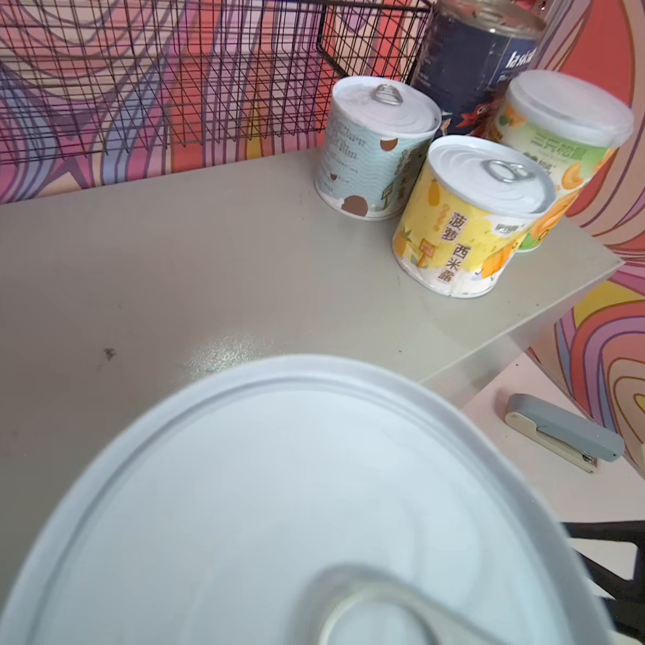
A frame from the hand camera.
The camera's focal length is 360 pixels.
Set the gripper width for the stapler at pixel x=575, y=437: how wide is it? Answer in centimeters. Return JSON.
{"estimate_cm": 6.6}
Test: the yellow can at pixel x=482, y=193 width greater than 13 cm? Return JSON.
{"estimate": false}
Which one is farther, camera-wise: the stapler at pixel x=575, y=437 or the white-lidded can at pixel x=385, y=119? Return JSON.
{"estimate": "stapler"}
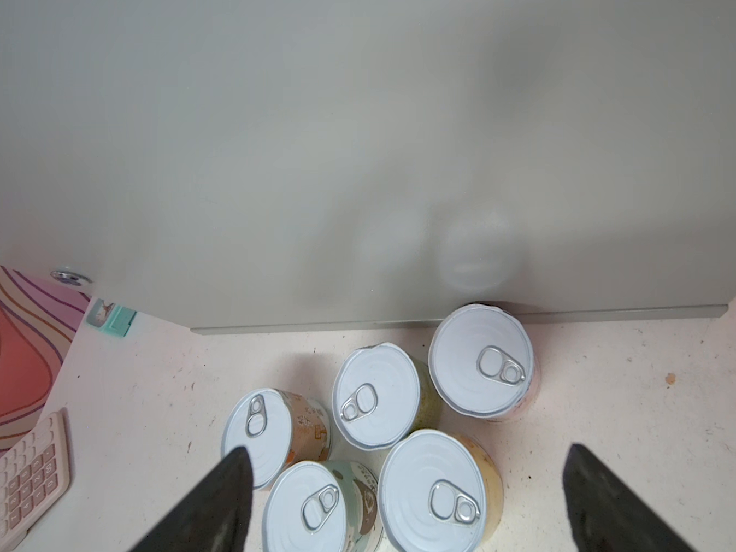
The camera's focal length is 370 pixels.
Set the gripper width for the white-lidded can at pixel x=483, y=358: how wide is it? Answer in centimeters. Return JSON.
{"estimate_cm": 7.4}
